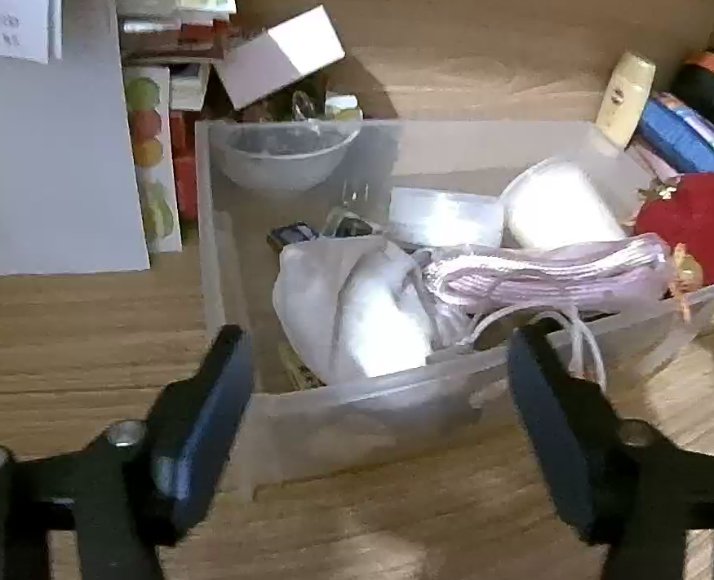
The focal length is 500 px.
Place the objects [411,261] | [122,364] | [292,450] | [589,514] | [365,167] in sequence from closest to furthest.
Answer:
1. [589,514]
2. [292,450]
3. [411,261]
4. [122,364]
5. [365,167]

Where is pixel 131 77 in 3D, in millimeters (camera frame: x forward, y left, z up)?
(207, 110, 97)

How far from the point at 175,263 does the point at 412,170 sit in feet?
0.49

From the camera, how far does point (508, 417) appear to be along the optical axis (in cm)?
21.6

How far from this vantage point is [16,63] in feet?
0.54

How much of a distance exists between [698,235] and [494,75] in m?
0.23

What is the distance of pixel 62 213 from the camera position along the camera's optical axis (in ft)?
0.74

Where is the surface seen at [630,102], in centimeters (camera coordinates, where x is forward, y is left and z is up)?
(37.4, -24.3, 15.9)

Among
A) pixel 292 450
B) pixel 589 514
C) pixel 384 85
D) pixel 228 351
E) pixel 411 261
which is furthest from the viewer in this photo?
pixel 384 85

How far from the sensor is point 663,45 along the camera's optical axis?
39.3cm

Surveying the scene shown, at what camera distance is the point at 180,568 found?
0.16 metres

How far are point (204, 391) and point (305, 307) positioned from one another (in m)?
0.07

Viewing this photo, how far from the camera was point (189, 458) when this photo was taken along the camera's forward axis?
0.252 ft

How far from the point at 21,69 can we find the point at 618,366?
30.9 centimetres

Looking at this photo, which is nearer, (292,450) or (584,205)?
(292,450)

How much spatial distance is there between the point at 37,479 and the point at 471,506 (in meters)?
0.17

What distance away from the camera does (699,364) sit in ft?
0.84

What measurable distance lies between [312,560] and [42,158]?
213mm

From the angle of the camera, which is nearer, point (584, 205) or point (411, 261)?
point (411, 261)

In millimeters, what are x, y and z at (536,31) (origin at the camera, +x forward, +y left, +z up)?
(358, -150, 212)

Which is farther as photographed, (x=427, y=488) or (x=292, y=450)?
(x=427, y=488)

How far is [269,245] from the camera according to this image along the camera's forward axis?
0.935 ft

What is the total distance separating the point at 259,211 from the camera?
0.29 m
